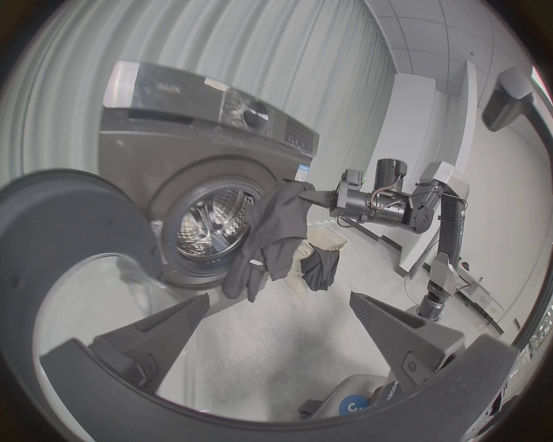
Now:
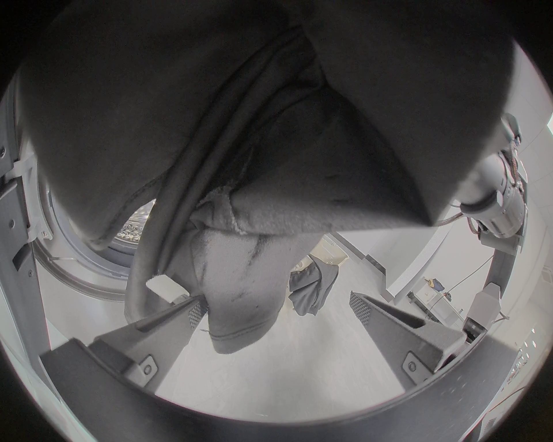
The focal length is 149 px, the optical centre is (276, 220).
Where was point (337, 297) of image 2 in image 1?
[350, 277]
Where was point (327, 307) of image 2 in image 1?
[339, 285]
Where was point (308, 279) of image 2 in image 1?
[313, 263]
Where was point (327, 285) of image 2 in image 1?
[330, 266]
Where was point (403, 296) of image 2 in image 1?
[418, 269]
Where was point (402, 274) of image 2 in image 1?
[413, 250]
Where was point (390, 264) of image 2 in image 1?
[404, 242]
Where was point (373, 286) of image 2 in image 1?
[388, 264]
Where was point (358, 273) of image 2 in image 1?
[372, 254]
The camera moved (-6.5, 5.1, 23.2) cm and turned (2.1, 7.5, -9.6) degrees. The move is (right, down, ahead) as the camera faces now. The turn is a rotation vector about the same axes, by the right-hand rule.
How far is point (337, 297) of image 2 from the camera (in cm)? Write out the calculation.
In image 1: (350, 277)
Lens distortion: too large to triangulate
Depth by eye ≈ 98.6 cm
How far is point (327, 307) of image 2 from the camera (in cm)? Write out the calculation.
In image 1: (339, 285)
Lens distortion: too large to triangulate
Depth by eye ≈ 84.2 cm
